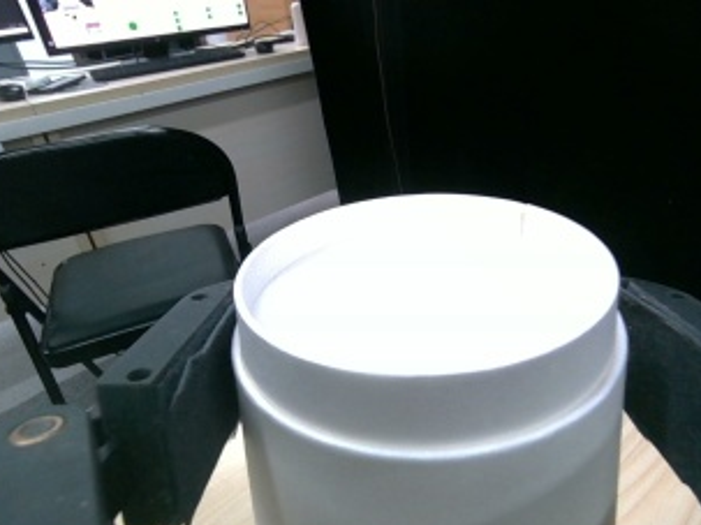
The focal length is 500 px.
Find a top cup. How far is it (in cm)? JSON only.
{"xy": [429, 382], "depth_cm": 6.0}
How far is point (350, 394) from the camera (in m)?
0.063
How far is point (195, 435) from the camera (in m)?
0.076
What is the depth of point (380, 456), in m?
0.063
